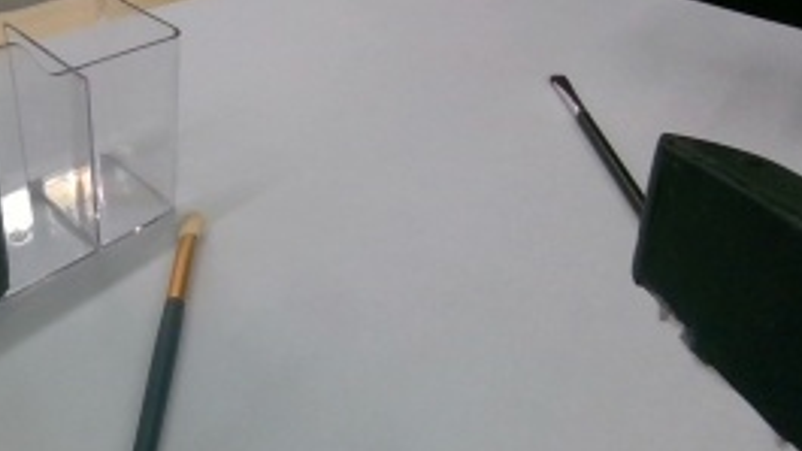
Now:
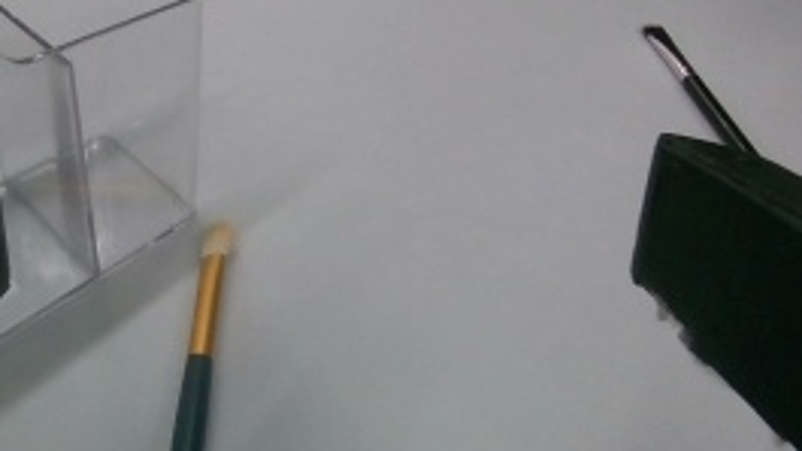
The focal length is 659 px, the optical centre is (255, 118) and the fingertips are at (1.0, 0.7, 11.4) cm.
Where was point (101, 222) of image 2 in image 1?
[101, 208]
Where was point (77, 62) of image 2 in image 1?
[90, 78]
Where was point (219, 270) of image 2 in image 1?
[191, 246]
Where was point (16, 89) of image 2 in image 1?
[48, 97]
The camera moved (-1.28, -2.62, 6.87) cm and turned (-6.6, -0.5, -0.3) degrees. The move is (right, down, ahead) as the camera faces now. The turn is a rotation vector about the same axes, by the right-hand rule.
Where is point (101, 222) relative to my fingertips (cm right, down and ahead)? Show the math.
In image 1: (101, 208)
Lens distortion: small
Corrected for the turn = (101, 208) rotated by (6.6, 0.5, 0.3) degrees = (108, 131)
Disparity in y = 131 - 222 = -91 px
Pixels from centre = 131 - 118 = 13 px
Depth = (focal length · move down - pixels from centre · move ahead) / disparity = (659 · (-2.62) - 13 · 6.87) / (-91) = (-1726.58 - 89.31) / (-91) = -1815.89 / (-91) = 20.0 cm
Right of the camera = (x - centre x) · depth / focal length = (101 - 255) · 20.0 / 659 = -4.7 cm
Down from the camera = (y - centre y) · depth / focal length = (222 - 118) · 20.0 / 659 = 3.2 cm
From the fingertips = (right, down, depth) - fingertips = (-4.7, 3.2, 20.0) - (1.0, 0.7, 11.4) = (-5.7, 2.5, 8.6) cm
Between the fingers? no
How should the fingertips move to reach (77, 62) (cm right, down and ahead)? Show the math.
In image 1: (90, 78)
Lens distortion: small
Corrected for the turn = (90, 78) rotated by (6.6, 0.5, 0.3) degrees = (94, 0)
Disparity in y = 0 - 62 = -62 px
Pixels from centre = 0 - 118 = -118 px
Depth = (focal length · move down - pixels from centre · move ahead) / disparity = (659 · (-2.62) - (-118) · 6.87) / (-62) = (-1726.58 - (-810.66)) / (-62) = -915.92 / (-62) = 14.8 cm
Right of the camera = (x - centre x) · depth / focal length = (77 - 255) · 14.8 / 659 = -4.0 cm
Down from the camera = (y - centre y) · depth / focal length = (62 - 118) · 14.8 / 659 = -1.3 cm
From the fingertips = (right, down, depth) - fingertips = (-4.0, -1.3, 14.8) - (1.0, 0.7, 11.4) = (-5.0, -2.0, 3.4) cm
Between the fingers? no
